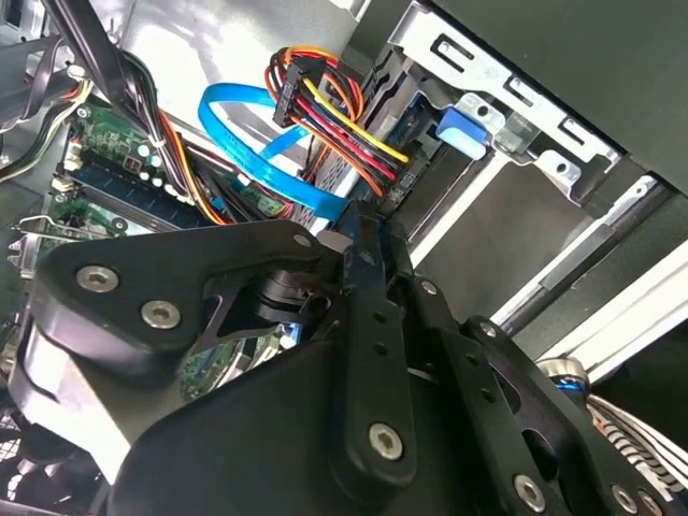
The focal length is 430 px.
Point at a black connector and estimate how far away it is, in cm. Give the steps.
Pixel: (302, 69)
Endpoints: (278, 125), (312, 58)
Span in the image = sqrt((312 - 278)**2 + (125 - 58)**2) = 75 px
True span ~ 2.5 cm
Distance from the camera = focal length * true span / span in the image = 430 * 2.5 / 75 = 14.3 cm
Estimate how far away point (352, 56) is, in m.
0.27
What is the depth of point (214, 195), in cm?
25.9
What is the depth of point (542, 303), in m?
0.16
